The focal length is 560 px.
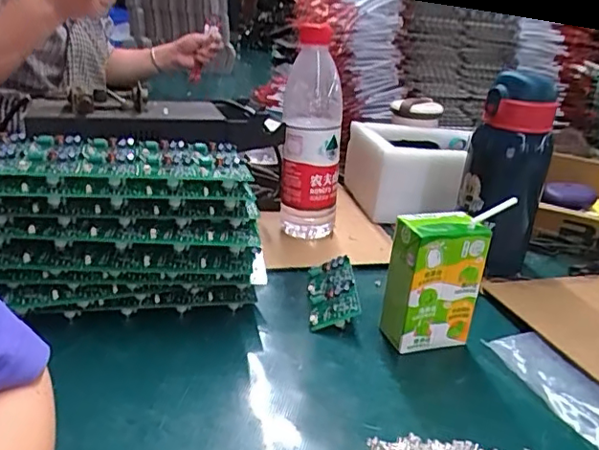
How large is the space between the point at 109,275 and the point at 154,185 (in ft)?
0.265

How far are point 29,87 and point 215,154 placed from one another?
2.033ft

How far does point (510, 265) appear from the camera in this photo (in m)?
0.661

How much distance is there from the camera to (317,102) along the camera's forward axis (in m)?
0.585

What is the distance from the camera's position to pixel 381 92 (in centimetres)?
95.4

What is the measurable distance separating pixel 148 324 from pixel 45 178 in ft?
0.471

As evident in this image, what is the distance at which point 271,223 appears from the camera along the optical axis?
63.8 cm

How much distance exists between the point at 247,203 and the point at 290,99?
0.176m

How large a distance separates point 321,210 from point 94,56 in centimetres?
66.4

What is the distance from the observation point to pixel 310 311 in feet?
1.628

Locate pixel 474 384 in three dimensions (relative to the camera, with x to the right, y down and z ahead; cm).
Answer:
(13.5, 12.4, 43.6)

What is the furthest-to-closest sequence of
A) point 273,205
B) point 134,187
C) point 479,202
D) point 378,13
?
point 378,13, point 273,205, point 479,202, point 134,187

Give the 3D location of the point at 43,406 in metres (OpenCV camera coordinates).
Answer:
(-0.136, 0.096, 0.298)

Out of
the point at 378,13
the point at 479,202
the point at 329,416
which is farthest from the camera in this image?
the point at 378,13

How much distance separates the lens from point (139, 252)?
0.448m

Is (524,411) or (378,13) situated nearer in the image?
(524,411)

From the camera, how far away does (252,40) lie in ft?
6.499

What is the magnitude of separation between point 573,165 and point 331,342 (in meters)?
0.509

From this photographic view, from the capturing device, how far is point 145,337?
1.508ft

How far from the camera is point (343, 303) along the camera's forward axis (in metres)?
0.491

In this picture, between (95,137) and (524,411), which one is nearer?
(524,411)

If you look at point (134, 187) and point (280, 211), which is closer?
point (134, 187)

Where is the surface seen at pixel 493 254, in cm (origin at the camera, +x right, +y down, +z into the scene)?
(23.0, 3.5, 66.8)
